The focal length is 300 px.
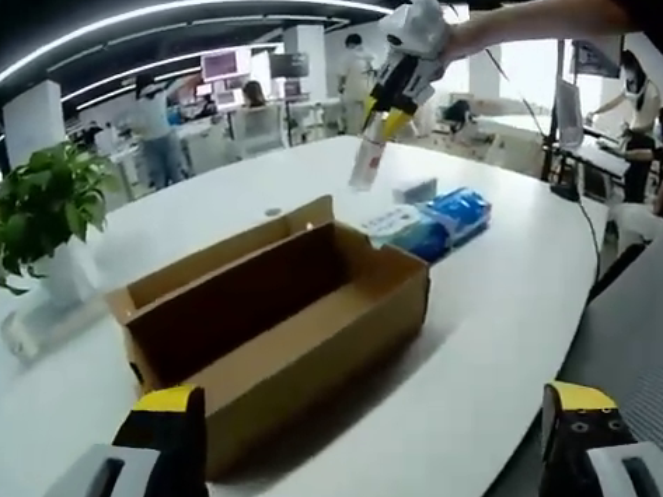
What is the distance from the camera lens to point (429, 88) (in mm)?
320

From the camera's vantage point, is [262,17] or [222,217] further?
[262,17]

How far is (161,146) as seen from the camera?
2311mm

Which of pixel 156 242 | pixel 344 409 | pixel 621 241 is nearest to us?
pixel 344 409

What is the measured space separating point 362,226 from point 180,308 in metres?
0.271

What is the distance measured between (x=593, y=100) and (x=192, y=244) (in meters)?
4.741

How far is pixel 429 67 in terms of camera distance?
0.308 m

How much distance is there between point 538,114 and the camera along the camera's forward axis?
358.4 cm

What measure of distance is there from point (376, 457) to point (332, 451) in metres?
0.038

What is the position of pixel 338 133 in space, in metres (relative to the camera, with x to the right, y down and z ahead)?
(0.067, -1.620, 3.986)

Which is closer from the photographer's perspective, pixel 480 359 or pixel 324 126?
pixel 480 359

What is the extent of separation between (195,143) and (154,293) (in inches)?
116.01

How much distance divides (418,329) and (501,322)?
0.109m

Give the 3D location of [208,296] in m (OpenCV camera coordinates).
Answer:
(-0.138, 0.051, 0.307)

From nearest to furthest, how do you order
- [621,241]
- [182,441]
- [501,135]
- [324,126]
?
[182,441]
[621,241]
[501,135]
[324,126]

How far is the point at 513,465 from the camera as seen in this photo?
0.171 metres

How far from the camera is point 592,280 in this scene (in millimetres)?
348

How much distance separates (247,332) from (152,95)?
2.687 m

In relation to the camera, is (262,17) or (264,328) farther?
(262,17)

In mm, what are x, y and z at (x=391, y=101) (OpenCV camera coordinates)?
(76, -201, 364)

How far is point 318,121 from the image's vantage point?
13.988 ft

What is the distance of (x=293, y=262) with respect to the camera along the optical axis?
1.205 feet

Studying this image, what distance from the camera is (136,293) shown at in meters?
0.378
